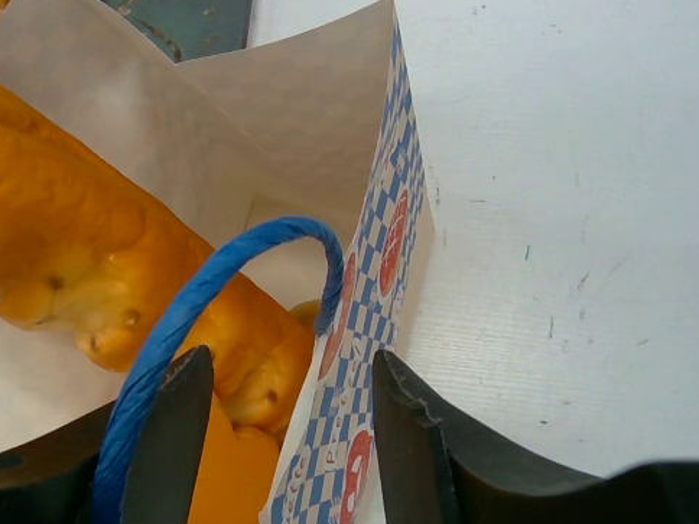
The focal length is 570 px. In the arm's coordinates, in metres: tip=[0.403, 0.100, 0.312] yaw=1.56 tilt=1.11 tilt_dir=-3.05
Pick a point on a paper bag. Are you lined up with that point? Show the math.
Paper bag: at (292, 126)
Where the gripper would land, going straight down: (330, 381)
Gap right in the picture ≈ -0.024 m
Gap up in the picture ≈ 0.127 m
Picture right, in the arm's axes = (cos(yaw), sin(yaw)) = (cos(1.56), sin(1.56)) = (0.011, 1.000)
Picture up, in the arm's axes = (-sin(yaw), cos(yaw)) = (-1.000, 0.011)
Move = gap right · picture right + gap up · picture up = -0.024 · (0.011, 1.000) + 0.127 · (-1.000, 0.011) = (-0.127, -0.023) m
Target = tip + move = (0.403, 0.100) + (-0.127, -0.023) = (0.276, 0.077) m
Distance to move = √((-0.127)² + (-0.023)²) = 0.129 m
Lined up (within 0.02 m)? 0.129 ≥ 0.02, so no
